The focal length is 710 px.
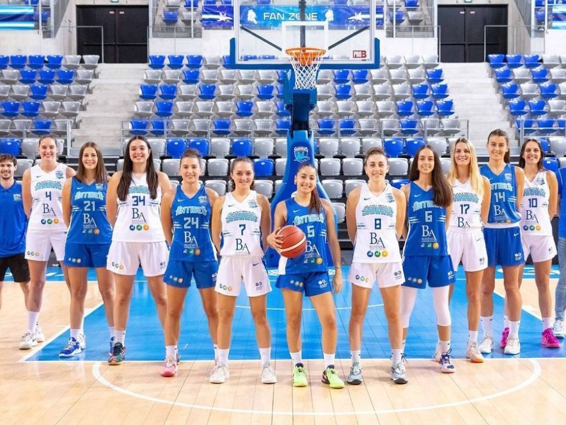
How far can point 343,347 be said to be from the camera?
20.0 feet

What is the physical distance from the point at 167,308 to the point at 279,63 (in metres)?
4.09

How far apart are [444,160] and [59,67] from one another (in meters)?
10.4

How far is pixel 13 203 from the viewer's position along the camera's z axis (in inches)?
260

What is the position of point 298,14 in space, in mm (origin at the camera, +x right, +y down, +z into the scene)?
(198, -2450, 8811)

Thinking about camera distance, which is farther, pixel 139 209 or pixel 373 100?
pixel 373 100

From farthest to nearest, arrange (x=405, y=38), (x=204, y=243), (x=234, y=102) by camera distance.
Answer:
(x=405, y=38), (x=234, y=102), (x=204, y=243)

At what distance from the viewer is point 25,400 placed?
15.5 feet

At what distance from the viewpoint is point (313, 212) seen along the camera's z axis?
4931 mm

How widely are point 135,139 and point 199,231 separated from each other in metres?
0.98

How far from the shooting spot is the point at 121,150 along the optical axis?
14.7 metres

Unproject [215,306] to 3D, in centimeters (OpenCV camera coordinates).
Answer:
(-50, 70, 532)

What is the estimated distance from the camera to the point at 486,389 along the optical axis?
488 cm

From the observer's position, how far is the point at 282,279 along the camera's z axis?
194 inches

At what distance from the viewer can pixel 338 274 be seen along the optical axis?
4862 mm

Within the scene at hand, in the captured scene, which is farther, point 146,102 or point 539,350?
point 146,102

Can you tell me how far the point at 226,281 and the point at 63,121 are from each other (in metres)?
11.3

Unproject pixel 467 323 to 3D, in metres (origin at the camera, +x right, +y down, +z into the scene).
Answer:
(1.82, 1.09, 7.00)

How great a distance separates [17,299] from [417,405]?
5.71 meters

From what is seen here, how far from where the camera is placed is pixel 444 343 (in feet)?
17.5

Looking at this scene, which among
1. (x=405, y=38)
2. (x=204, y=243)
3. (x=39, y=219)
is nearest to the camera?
(x=204, y=243)

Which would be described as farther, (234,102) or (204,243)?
(234,102)

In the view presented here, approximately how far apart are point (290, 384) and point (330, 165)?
26.2 feet
